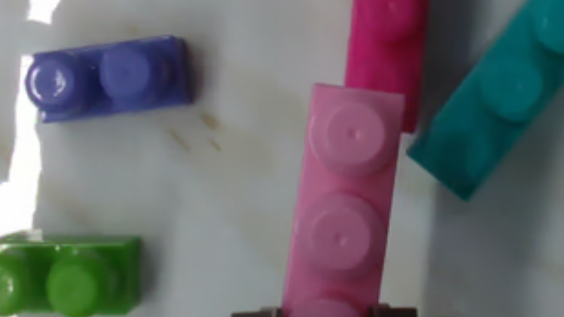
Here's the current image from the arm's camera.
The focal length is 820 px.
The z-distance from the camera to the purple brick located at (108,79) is 34.2 centimeters.
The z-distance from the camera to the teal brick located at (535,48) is 31.1 centimeters.
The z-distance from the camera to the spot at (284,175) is 37.2 centimeters.
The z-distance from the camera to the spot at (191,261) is 38.0 centimeters.
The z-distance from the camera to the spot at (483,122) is 31.0 centimeters.
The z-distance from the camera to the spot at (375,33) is 31.0 centimeters.
